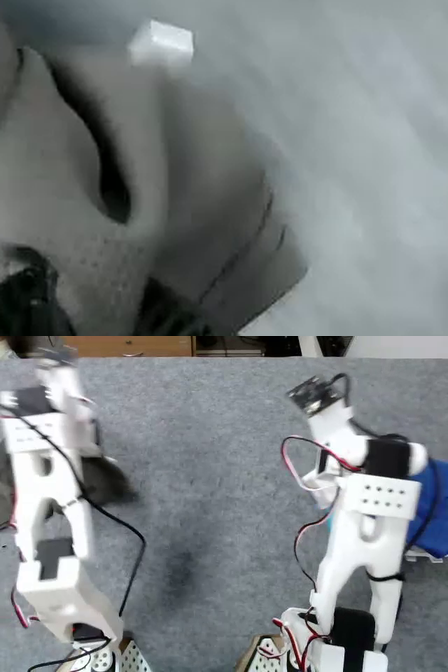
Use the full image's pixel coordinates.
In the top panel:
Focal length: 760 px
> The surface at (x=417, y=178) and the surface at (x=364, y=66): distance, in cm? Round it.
4 cm
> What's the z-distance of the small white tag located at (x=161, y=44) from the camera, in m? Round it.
0.24 m
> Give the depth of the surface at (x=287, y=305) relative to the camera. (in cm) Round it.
26 cm
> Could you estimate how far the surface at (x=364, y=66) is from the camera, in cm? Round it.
24 cm
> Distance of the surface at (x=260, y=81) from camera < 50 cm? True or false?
true
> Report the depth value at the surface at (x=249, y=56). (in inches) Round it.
9 in
